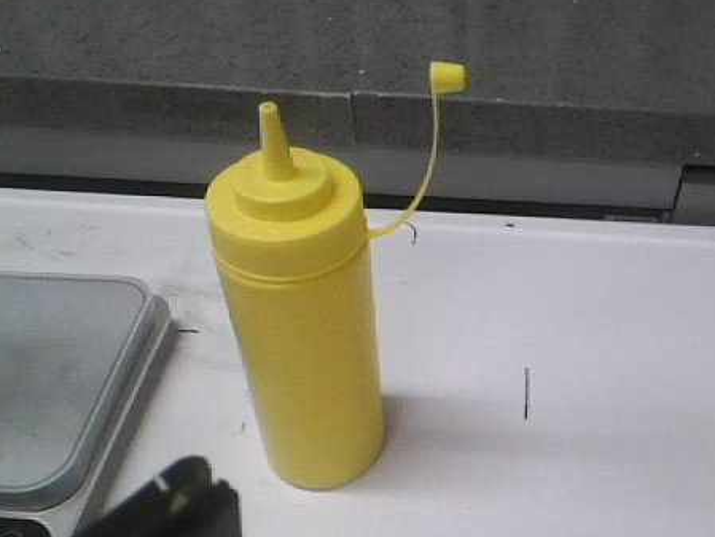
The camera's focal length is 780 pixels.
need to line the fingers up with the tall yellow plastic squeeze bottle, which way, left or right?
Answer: I'd say left.
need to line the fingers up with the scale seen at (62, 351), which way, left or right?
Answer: I'd say left.
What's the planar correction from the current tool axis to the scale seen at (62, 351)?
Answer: The in-plane displacement from the gripper axis to the scale seen at (62, 351) amounts to 21.5 cm to the left and 10.2 cm down.
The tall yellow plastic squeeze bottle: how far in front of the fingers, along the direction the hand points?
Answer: The tall yellow plastic squeeze bottle is 18.6 cm ahead.
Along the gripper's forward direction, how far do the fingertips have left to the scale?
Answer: Still 27.5 cm.
